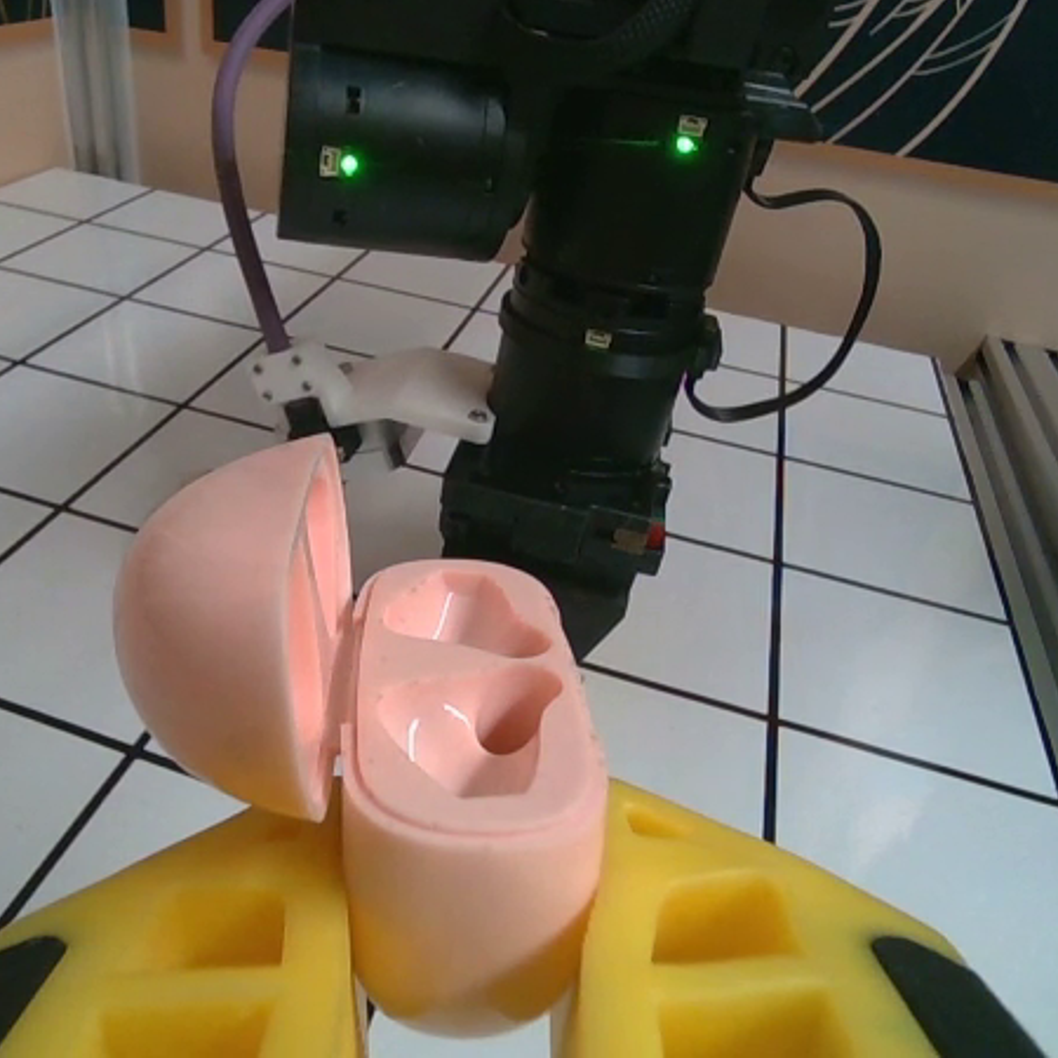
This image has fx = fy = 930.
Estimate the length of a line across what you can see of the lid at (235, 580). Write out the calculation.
Real size: about 2.7 cm
Opposite edges: (215, 783), (248, 458)
Size in pixels = sqrt((248 - 215)^2 + (783 - 458)^2) = 327 px
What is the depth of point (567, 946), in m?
0.067
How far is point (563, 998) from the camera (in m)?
0.069
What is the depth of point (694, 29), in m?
0.202
